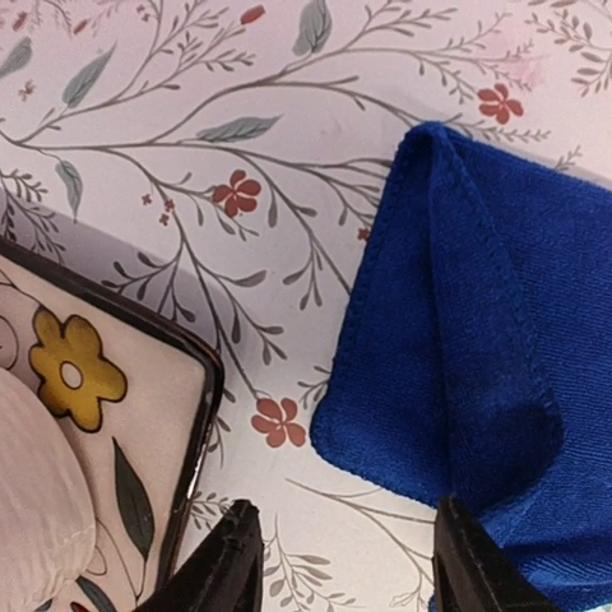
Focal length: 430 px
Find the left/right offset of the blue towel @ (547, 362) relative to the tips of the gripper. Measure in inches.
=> right 2.4 inches
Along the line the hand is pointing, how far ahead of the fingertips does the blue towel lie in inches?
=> 1.6 inches
